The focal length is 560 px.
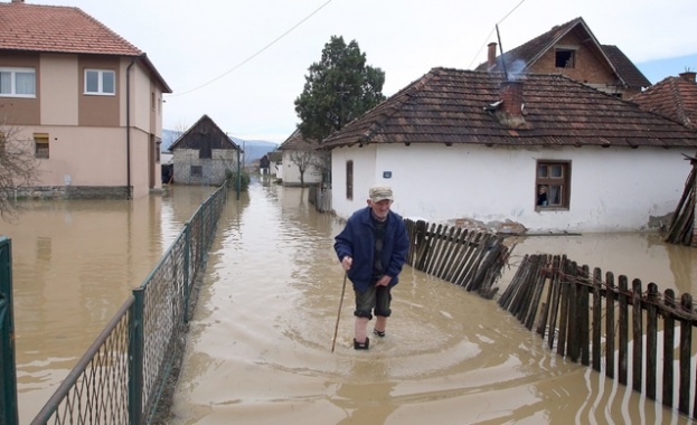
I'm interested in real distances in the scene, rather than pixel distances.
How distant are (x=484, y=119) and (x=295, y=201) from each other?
1459 cm

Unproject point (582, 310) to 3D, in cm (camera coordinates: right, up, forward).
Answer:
(233, -97, 559)

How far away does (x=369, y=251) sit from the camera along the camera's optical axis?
18.9 ft

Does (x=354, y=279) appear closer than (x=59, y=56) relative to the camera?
Yes

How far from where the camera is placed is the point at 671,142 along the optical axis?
15.9 m

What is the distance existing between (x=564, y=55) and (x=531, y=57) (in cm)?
270

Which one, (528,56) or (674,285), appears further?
(528,56)

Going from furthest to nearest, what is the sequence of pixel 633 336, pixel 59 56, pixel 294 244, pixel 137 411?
pixel 59 56 → pixel 294 244 → pixel 633 336 → pixel 137 411

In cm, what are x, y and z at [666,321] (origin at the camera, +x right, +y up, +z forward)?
(260, -89, 461)

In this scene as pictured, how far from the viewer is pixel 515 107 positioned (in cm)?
1557

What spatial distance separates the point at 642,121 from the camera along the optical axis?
16.8 m

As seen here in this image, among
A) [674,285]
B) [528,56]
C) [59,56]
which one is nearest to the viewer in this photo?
[674,285]

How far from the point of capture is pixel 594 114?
16750 mm

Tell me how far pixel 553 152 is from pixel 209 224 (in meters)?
9.48

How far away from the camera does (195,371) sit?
528 cm

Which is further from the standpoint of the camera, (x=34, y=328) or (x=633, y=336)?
(x=34, y=328)

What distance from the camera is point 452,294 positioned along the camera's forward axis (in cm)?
844

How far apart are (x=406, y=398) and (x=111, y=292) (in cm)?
523

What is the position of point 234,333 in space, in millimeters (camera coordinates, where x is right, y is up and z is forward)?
(-1302, -1385, 6414)

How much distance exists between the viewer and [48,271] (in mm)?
9586

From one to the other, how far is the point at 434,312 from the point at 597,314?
256 centimetres

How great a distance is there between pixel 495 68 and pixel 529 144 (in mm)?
16147

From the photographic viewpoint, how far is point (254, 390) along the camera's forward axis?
4902 mm
